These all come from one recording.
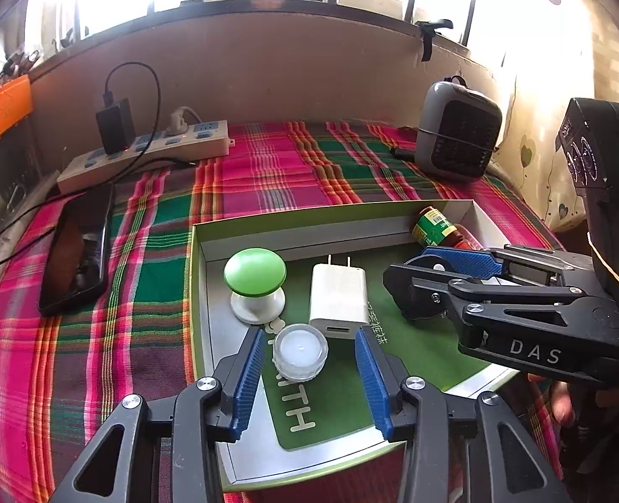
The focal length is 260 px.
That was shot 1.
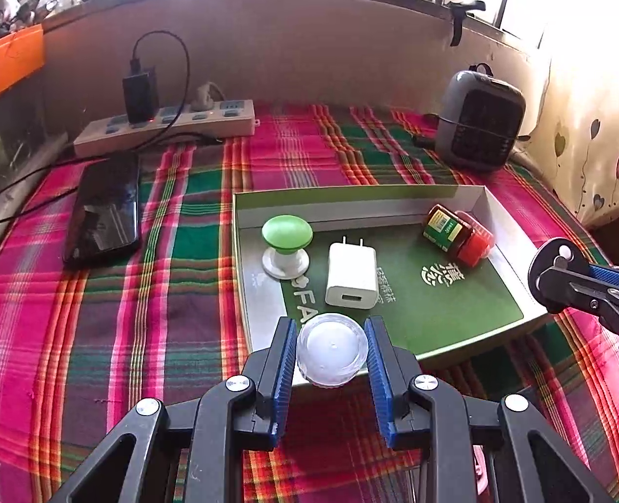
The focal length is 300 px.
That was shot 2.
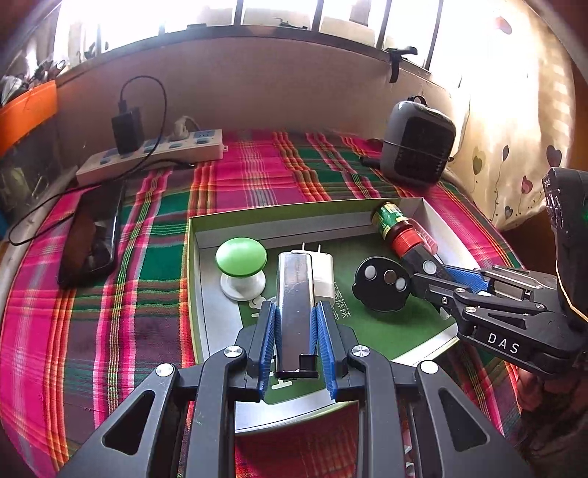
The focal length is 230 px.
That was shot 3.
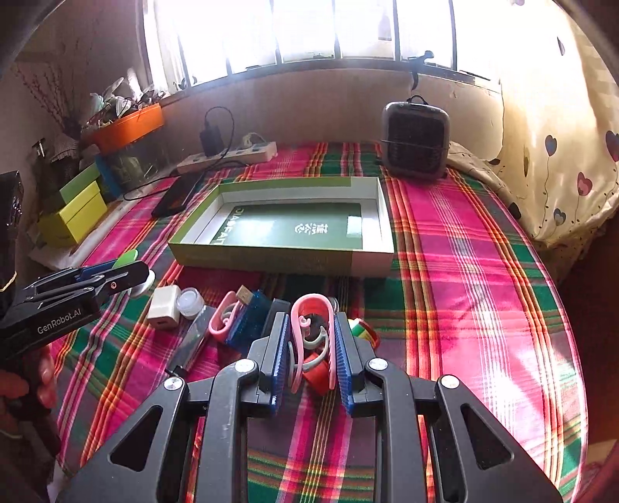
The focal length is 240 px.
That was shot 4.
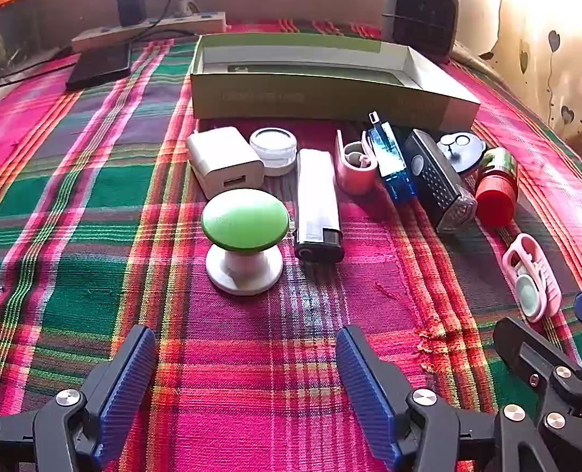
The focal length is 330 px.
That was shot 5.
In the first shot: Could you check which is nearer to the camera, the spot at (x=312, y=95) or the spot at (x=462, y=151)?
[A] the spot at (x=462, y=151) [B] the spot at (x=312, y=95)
A
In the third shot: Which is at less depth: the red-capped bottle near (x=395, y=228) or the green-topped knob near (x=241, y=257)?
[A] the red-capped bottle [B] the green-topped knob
B
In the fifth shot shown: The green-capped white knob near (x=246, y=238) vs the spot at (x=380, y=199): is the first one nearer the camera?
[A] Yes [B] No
A
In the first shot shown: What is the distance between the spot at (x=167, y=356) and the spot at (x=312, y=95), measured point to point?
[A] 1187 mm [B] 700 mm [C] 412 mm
C
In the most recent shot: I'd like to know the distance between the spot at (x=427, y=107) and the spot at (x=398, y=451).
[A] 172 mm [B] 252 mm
B
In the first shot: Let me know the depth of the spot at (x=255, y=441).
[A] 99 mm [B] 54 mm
A
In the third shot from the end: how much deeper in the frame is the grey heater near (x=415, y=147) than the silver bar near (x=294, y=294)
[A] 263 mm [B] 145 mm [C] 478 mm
B
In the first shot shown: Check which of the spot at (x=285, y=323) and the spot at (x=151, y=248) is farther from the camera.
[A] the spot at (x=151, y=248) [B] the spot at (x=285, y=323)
A
